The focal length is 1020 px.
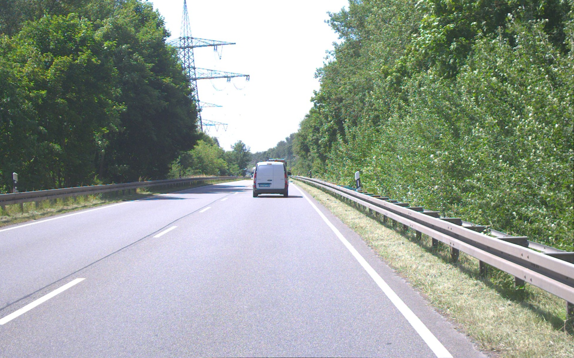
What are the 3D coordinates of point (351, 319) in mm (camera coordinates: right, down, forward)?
(652, 1407, 10087)

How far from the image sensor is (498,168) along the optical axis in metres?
19.4

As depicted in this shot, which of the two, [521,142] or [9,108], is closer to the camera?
[521,142]

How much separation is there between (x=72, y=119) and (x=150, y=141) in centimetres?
2217

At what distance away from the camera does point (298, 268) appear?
49.0 feet

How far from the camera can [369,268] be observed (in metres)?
14.8

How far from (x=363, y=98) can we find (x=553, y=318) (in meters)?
55.5

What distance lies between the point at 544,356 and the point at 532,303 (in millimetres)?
2957

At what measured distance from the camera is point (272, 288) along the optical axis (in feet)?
41.5

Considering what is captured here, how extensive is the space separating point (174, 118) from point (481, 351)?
60578 millimetres

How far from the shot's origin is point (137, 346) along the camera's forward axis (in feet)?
28.4

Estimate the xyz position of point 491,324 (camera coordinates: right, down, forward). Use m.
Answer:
(1.89, 1.36, 9.35)

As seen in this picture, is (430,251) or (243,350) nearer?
(243,350)

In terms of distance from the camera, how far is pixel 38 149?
1691 inches

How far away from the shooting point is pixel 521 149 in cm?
1816

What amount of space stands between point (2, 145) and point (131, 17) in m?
25.7

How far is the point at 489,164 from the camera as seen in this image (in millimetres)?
19881

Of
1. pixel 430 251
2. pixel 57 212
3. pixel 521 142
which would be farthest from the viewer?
pixel 57 212

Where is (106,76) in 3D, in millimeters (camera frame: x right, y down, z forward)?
(-8655, -4747, 49604)

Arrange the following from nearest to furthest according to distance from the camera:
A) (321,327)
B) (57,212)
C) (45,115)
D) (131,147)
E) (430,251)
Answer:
(321,327)
(430,251)
(57,212)
(45,115)
(131,147)

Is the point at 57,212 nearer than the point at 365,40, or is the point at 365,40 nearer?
the point at 57,212

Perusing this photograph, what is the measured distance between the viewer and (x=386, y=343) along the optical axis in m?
8.73

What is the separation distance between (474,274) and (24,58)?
37.2 metres
